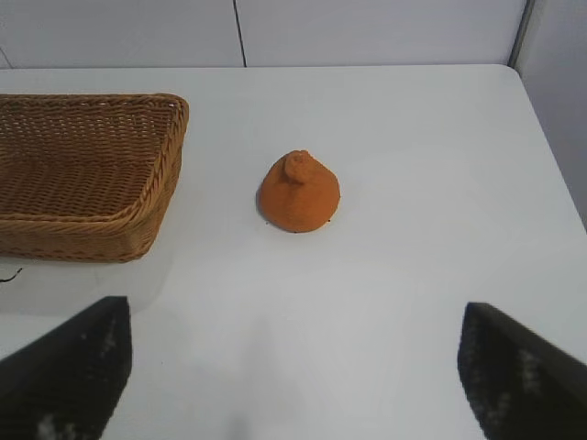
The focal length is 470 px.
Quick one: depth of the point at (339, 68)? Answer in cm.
68.1
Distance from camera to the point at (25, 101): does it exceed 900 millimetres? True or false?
false
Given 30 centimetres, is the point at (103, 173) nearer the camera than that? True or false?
false
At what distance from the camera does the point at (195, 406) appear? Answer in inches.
13.9
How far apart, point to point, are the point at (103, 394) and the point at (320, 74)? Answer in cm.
61.7
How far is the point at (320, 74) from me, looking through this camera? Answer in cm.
67.1
